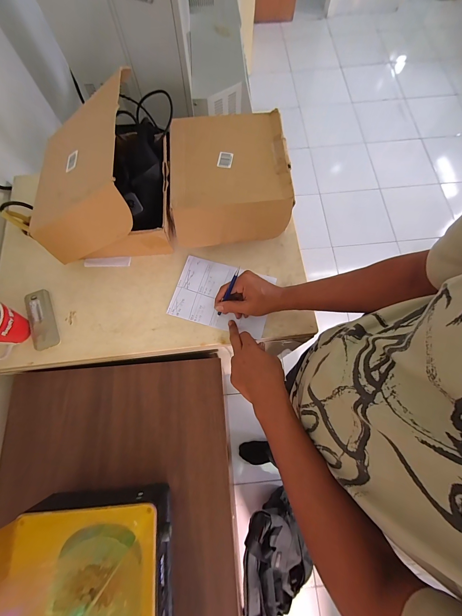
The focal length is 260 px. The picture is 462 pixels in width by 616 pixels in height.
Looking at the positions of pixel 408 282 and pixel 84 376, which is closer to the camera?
pixel 408 282

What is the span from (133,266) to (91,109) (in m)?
0.299

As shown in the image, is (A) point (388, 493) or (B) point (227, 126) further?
(B) point (227, 126)

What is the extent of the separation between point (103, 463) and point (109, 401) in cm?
11.4

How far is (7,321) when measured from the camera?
0.481 m

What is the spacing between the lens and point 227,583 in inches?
18.31

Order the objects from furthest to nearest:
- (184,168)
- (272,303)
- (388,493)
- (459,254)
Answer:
(184,168) → (272,303) → (459,254) → (388,493)

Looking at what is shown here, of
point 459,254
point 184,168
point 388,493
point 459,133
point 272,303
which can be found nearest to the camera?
point 388,493

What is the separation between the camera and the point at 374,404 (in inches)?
10.29

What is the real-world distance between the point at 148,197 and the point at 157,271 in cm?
15.5

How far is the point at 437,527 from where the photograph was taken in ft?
0.642

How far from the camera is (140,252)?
59.1 centimetres

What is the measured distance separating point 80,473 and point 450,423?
1.927 feet

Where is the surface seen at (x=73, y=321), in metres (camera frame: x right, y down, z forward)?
(-0.334, 0.029, 0.557)

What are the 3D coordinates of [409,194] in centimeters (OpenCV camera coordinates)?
(118.1, -74.9, 173.8)

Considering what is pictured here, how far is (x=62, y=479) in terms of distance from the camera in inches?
19.43

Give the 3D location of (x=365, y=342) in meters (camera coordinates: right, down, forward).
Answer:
(0.175, 0.045, 0.342)

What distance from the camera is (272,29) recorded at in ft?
6.503

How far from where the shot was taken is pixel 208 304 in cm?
57.3

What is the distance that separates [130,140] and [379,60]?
8.163ft

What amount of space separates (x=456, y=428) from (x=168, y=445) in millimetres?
485

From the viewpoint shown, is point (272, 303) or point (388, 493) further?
point (272, 303)

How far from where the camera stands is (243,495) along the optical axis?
1.132 metres
